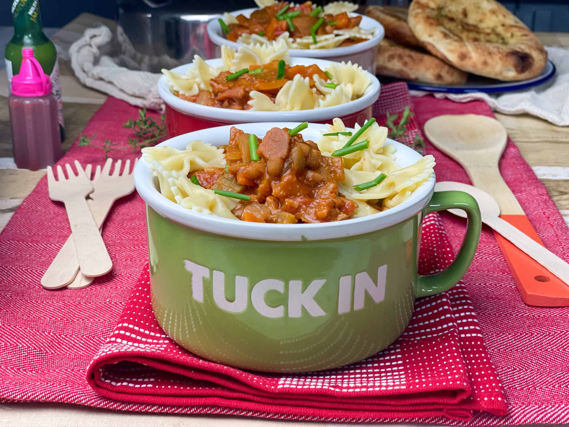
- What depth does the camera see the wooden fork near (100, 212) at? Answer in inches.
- In this image, the depth of the wooden fork near (100, 212) is roughly 26.6 in.
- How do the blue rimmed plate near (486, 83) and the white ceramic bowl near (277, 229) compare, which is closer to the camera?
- Between the blue rimmed plate near (486, 83) and the white ceramic bowl near (277, 229), the one more in the foreground is the white ceramic bowl.
